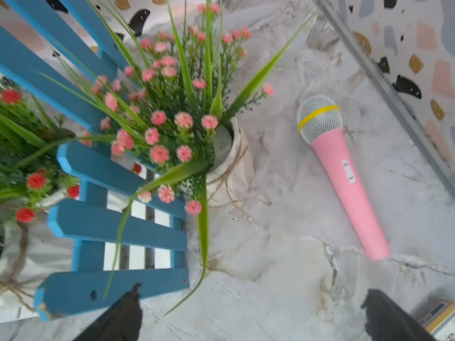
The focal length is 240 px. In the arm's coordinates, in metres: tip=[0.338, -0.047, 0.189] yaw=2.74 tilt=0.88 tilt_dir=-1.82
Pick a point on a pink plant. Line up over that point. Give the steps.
Pink plant: pixel (158, 152)
Going straight down, the gripper lands at: (283, 286)
Gap right in the picture ≈ -0.061 m
Gap up in the picture ≈ 0.071 m
Picture right, in the arm's axes = (cos(yaw), sin(yaw)) = (cos(2.74), sin(2.74)) = (-0.920, 0.391)
Picture up, in the arm's axes = (-sin(yaw), cos(yaw)) = (-0.391, -0.920)
Move = gap right * picture right + gap up * picture up = -0.061 * (-0.920, 0.391) + 0.071 * (-0.391, -0.920) = (0.028, -0.089) m
Goal = tip + move = (0.338, -0.047) + (0.028, -0.089) = (0.366, -0.136) m
Length of the move = sqrt(0.028^2 + (-0.089)^2) = 0.093 m
Lined up before moving (within 0.02 m)? 0.093 >= 0.02, so no
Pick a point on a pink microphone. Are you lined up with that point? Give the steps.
Pink microphone: pixel (319, 116)
Going straight down, the gripper lands at: (283, 286)
Gap right in the picture ≈ 0.048 m
Gap up in the picture ≈ 0.158 m
Picture right, in the arm's axes = (cos(yaw), sin(yaw)) = (cos(2.74), sin(2.74)) = (-0.920, 0.391)
Picture up, in the arm's axes = (-sin(yaw), cos(yaw)) = (-0.391, -0.920)
Move = gap right * picture right + gap up * picture up = 0.048 * (-0.920, 0.391) + 0.158 * (-0.391, -0.920) = (-0.106, -0.127) m
Goal = tip + move = (0.338, -0.047) + (-0.106, -0.127) = (0.232, -0.174) m
Length of the move = sqrt((-0.106)^2 + (-0.127)^2) = 0.165 m
Lined up (within 0.02 m)? 0.165 >= 0.02, so no
